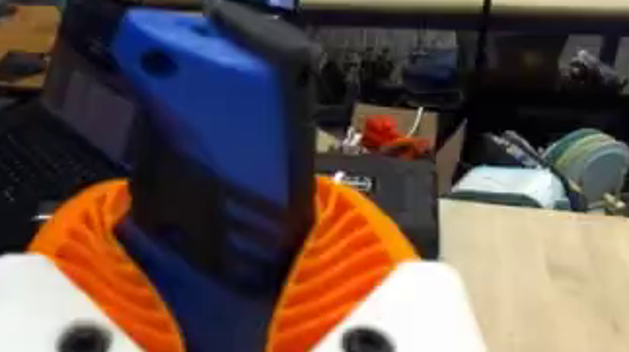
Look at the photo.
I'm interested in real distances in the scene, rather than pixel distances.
line length the spot at pixel 30,152 to the spot at pixel 372,78 ... 224.6 centimetres
camera-to-spot at pixel 14,148 distance ... 100.2 centimetres
the spot at pixel 372,78 camera range ... 310.4 centimetres
the spot at pixel 618,246 distance from viewpoint ... 85.6 centimetres
the spot at pixel 458,201 or the spot at pixel 616,166 farther away ... The spot at pixel 616,166
depth of the spot at pixel 30,152 ... 99.0 centimetres
